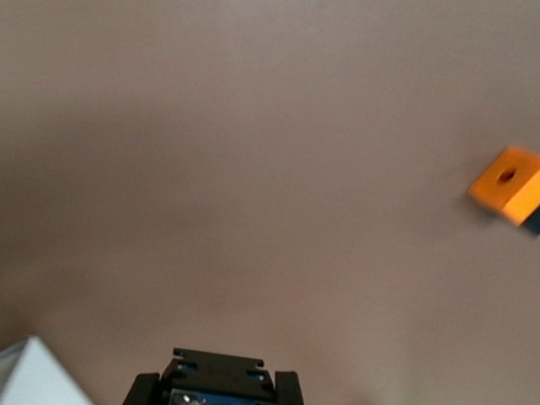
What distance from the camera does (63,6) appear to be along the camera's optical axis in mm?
479

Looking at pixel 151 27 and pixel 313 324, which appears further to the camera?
pixel 313 324

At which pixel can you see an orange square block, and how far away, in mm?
[518,185], 556 mm

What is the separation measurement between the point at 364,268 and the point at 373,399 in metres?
0.22

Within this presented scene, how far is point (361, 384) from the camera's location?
693 millimetres

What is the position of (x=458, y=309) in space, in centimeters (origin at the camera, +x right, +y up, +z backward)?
(26.5, -15.1, -67.5)

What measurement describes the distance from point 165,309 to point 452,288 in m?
0.39

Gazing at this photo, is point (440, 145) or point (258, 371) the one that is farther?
point (440, 145)

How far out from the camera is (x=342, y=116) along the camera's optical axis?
1.838 ft

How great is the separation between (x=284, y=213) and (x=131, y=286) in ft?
0.70

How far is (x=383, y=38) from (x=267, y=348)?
1.370ft

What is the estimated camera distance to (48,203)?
0.54m

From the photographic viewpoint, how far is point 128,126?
0.53 m

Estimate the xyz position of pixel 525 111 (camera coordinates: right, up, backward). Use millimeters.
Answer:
(310, 110, -594)

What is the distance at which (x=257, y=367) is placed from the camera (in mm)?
163

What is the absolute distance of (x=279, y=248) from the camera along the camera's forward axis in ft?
1.98

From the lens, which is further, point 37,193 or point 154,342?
point 154,342

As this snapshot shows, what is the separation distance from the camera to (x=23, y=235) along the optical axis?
0.55 metres
